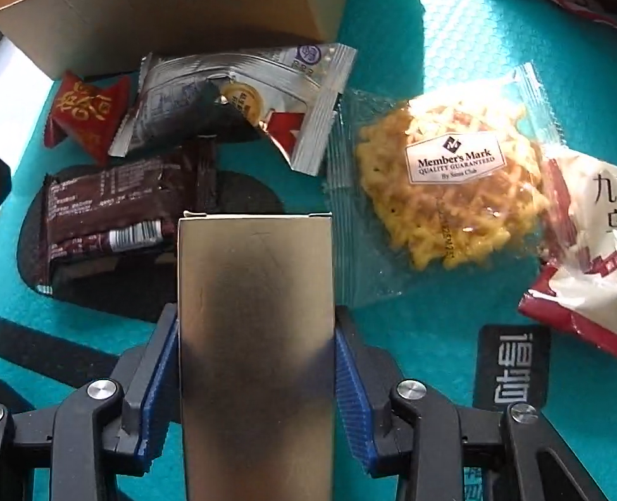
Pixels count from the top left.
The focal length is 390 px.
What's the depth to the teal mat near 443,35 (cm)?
20 centimetres
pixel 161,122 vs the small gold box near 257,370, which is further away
Pixel 161,122
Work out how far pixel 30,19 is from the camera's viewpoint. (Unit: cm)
16 centimetres
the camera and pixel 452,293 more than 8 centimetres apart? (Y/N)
Y
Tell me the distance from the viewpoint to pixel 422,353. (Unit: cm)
16 centimetres
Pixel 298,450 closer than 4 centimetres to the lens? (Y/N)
N
